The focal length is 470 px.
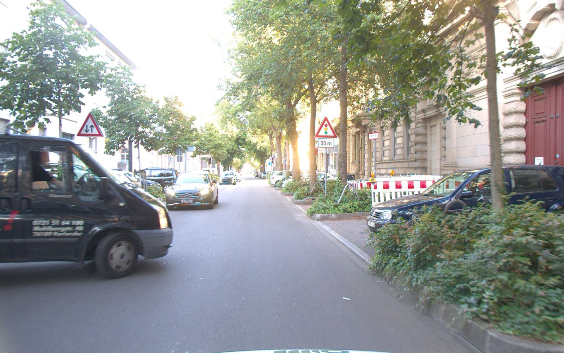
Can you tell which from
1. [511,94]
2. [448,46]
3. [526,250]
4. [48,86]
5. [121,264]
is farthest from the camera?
[511,94]

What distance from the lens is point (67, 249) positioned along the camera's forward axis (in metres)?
6.57

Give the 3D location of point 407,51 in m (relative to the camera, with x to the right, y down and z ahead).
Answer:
(1.99, -1.93, 7.84)

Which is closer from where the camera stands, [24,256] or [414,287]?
[414,287]

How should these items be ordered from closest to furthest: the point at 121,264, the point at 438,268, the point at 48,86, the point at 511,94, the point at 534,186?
the point at 438,268 < the point at 121,264 < the point at 534,186 < the point at 48,86 < the point at 511,94

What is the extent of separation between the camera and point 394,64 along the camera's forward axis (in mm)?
7619

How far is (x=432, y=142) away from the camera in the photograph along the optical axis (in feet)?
76.9

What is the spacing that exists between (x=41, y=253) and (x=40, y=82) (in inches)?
312

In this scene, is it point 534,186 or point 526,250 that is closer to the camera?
point 526,250

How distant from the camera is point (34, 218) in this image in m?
6.44

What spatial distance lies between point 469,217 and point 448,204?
0.42 meters

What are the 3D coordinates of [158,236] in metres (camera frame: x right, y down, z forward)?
(-1.92, 0.89, 7.08)

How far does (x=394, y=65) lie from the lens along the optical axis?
7.65 metres

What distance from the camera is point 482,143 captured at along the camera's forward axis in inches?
688

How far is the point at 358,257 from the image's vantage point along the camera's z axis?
8.71m

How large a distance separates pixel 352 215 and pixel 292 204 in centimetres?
711

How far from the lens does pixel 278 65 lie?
16.6m

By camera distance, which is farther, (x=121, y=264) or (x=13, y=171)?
(x=121, y=264)

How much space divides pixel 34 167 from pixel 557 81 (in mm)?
13606

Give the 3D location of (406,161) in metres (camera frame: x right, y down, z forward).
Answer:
(6.61, -0.66, 26.11)

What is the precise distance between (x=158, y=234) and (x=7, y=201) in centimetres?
203

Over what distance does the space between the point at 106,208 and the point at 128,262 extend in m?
0.81

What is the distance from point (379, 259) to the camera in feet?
23.7
